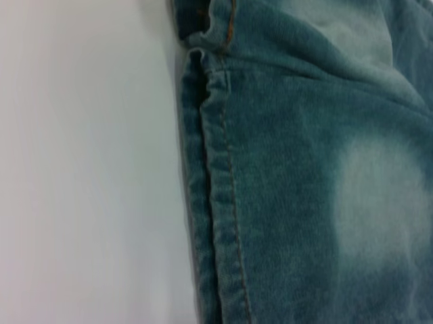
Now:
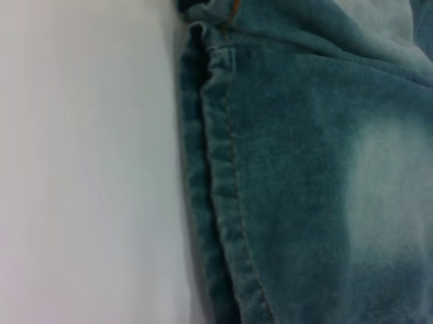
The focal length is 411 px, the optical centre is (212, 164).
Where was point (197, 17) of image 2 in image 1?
[196, 44]
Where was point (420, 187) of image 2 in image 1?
[404, 199]
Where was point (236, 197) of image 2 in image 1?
[233, 203]
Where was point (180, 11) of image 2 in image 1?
[180, 39]
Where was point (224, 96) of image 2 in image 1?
[221, 113]
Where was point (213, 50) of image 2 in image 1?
[210, 72]
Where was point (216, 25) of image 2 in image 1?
[213, 51]
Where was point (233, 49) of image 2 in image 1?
[228, 72]
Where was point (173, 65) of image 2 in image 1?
[175, 86]
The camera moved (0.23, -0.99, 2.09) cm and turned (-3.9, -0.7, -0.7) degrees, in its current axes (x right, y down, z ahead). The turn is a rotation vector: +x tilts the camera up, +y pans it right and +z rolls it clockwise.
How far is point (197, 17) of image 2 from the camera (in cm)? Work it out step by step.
In image 1: (196, 44)
Lens distortion: small
Corrected for the turn = (196, 44) rotated by (3.9, 0.7, 0.7) degrees = (202, 13)
Parallax in x = 202 - 197 = 5 px, too small to triangulate
Estimated depth ≈ 19.3 cm
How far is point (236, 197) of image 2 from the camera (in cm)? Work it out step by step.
In image 1: (233, 203)
Lens distortion: small
Corrected for the turn = (233, 203) rotated by (3.9, 0.7, 0.7) degrees = (238, 175)
Parallax in y = 175 - 197 = -22 px
Pixels from centre = 175 - 164 = 11 px
Depth = (focal length · move down - pixels from centre · move ahead) / parallax = (411 · (-0.99) - 11 · 2.09) / (-22) = (-406.89 - 22.99) / (-22) = -429.88 / (-22) = 19.5 cm
